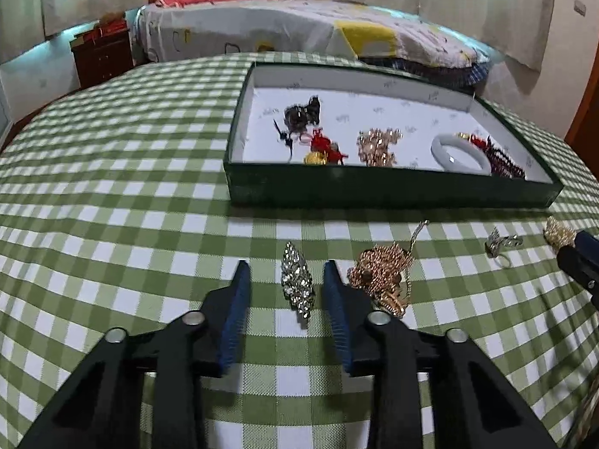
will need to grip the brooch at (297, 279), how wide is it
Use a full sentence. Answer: The span of the brooch at (297, 279) from edge to edge is 1.6 cm.
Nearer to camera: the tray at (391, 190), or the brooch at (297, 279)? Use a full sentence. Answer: Of the tray at (391, 190) and the brooch at (297, 279), the camera is closer to the brooch.
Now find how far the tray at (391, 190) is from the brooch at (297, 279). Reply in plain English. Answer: Straight-line distance, the brooch at (297, 279) to the tray at (391, 190): 8.2 cm.
